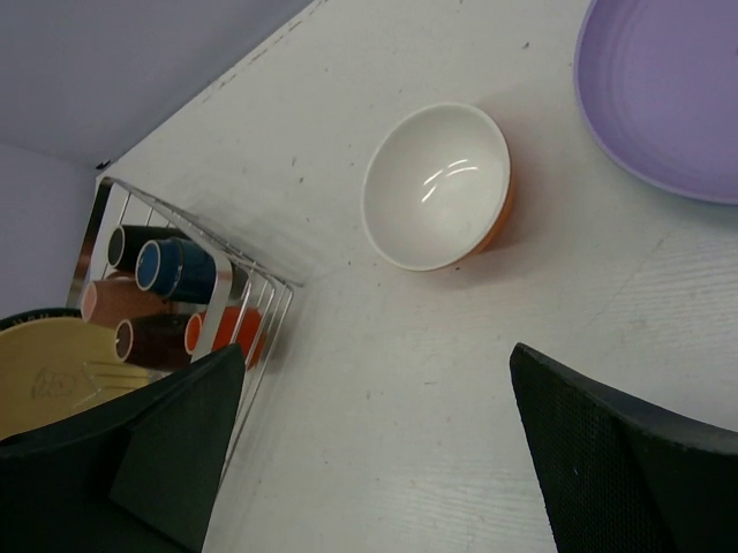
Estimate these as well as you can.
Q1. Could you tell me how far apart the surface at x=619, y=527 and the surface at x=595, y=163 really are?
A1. 262 mm

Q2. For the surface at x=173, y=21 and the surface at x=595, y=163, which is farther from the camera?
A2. the surface at x=173, y=21

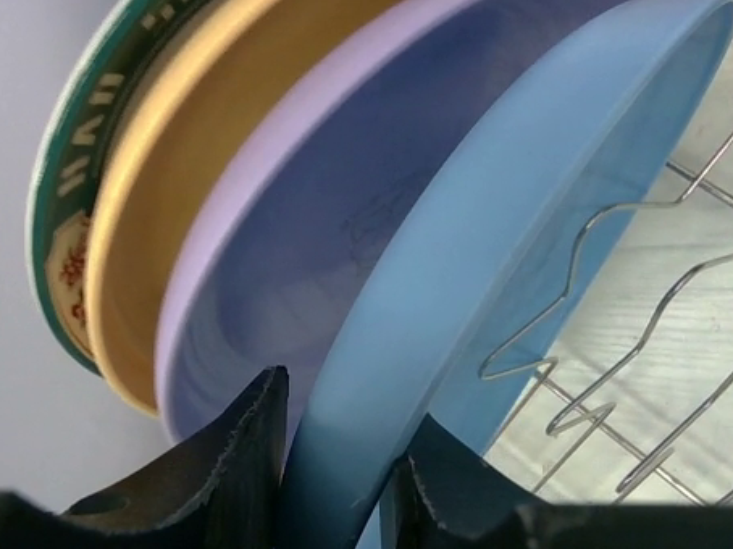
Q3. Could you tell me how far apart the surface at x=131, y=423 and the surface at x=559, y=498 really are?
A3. 319 mm

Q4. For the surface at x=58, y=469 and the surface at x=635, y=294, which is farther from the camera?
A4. the surface at x=58, y=469

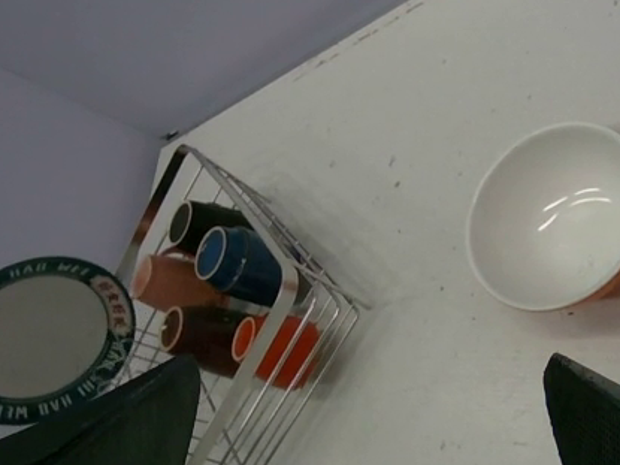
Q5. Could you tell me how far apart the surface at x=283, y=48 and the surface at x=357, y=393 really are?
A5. 462 mm

